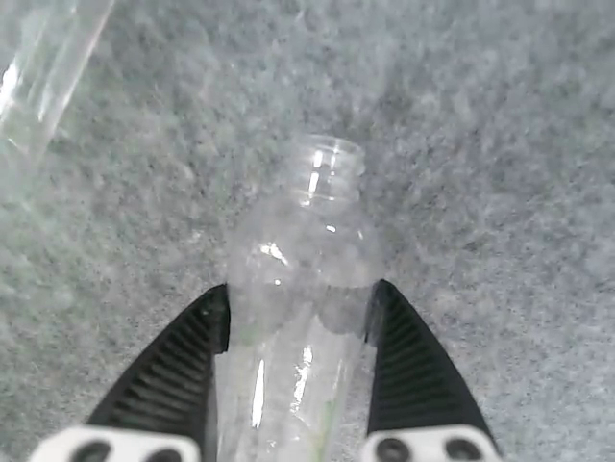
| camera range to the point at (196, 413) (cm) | 8.7 |
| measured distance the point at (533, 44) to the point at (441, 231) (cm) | 5.5 |
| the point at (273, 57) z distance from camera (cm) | 11.4 |
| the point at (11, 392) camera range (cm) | 17.8 |
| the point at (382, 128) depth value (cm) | 12.0 |
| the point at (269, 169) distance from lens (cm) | 12.6 |
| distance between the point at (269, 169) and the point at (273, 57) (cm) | 3.0 |
